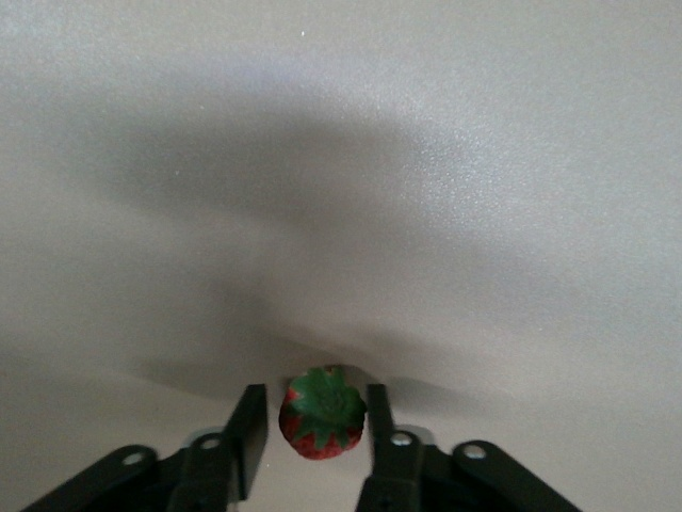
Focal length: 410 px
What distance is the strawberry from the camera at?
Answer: 14.9 cm
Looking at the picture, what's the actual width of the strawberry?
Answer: 3.1 cm
